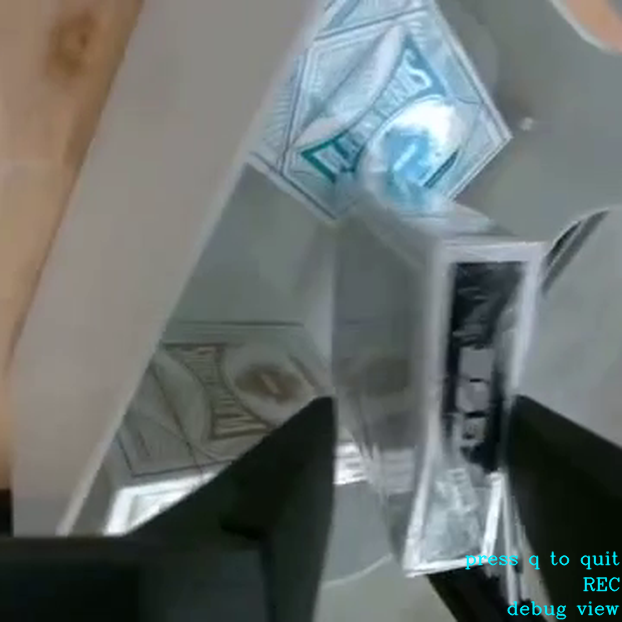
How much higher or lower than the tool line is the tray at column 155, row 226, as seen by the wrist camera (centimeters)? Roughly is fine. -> 4cm up
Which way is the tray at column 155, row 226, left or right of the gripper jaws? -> left
